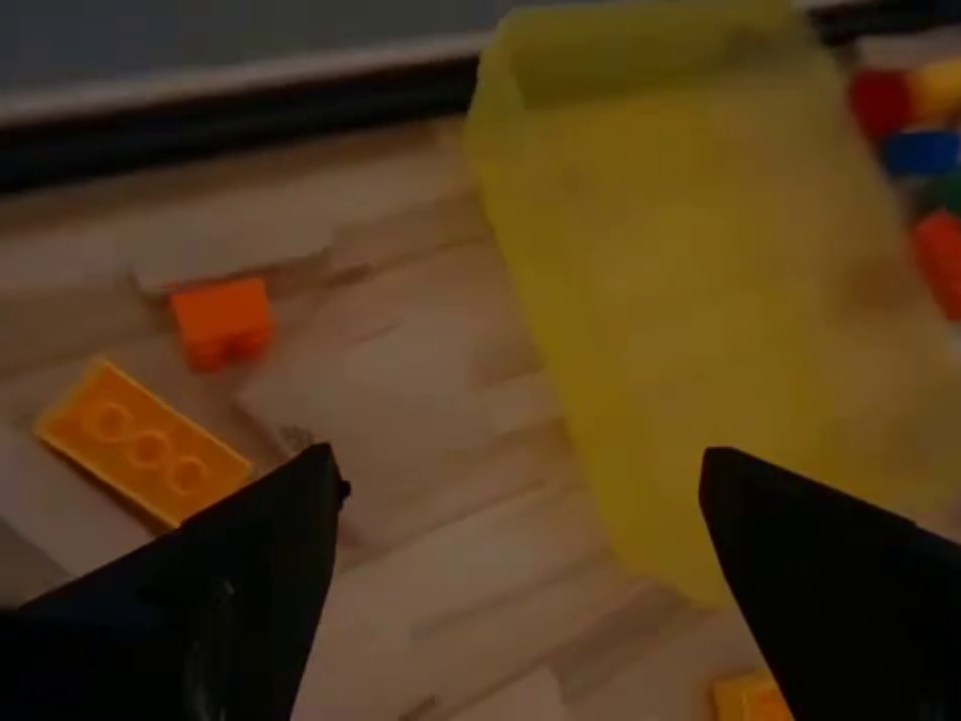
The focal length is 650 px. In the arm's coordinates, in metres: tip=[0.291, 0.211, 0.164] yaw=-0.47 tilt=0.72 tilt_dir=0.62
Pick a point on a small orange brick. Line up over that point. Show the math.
Small orange brick: pixel (219, 319)
Going straight down, the gripper lands at: (343, 520)
Error right in the picture ≈ -0.053 m
Error up in the picture ≈ 0.067 m
Picture right, in the arm's axes = (cos(yaw), sin(yaw)) = (cos(-0.47), sin(-0.47)) = (0.892, -0.453)
Picture up, in the arm's axes = (-sin(yaw), cos(yaw)) = (0.453, 0.892)
Move = error right × picture right + error up × picture up = -0.053 × (0.892, -0.453) + 0.067 × (0.453, 0.892) = (-0.017, 0.084) m
New position = tip + move = (0.291, 0.211) + (-0.017, 0.084) = (0.274, 0.295) m
Length of the move = √((-0.017)² + 0.084²) = 0.086 m
Lined up before moving (within 0.02 m)? 0.086 ≥ 0.02, so no
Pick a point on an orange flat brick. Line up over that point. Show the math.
Orange flat brick: pixel (143, 439)
Going straight down, the gripper lands at: (343, 520)
Error right in the picture ≈ -0.074 m
Error up in the picture ≈ 0.025 m
Picture right, in the arm's axes = (cos(yaw), sin(yaw)) = (cos(-0.47), sin(-0.47)) = (0.892, -0.453)
Picture up, in the arm's axes = (-sin(yaw), cos(yaw)) = (0.453, 0.892)
Move = error right × picture right + error up × picture up = -0.074 × (0.892, -0.453) + 0.025 × (0.453, 0.892) = (-0.055, 0.056) m
New position = tip + move = (0.291, 0.211) + (-0.055, 0.056) = (0.236, 0.267) m
Length of the move = √((-0.055)² + 0.056²) = 0.078 m
Lined up before moving (within 0.02 m)? 0.078 ≥ 0.02, so no
